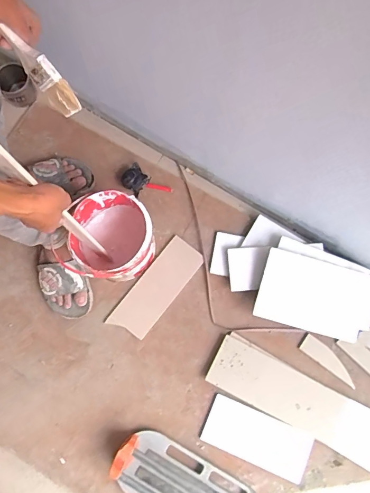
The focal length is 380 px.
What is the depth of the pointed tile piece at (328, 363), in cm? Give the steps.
Opposite edges: (299, 346), (355, 387)
Actual size ≈ 17.2 cm
Size in pixels = √((355 − 299)² + (387 − 346)²) = 69 px
Distance = focal length × actual size / size in pixels = 380 × 17.2 / 69 = 94.7 cm
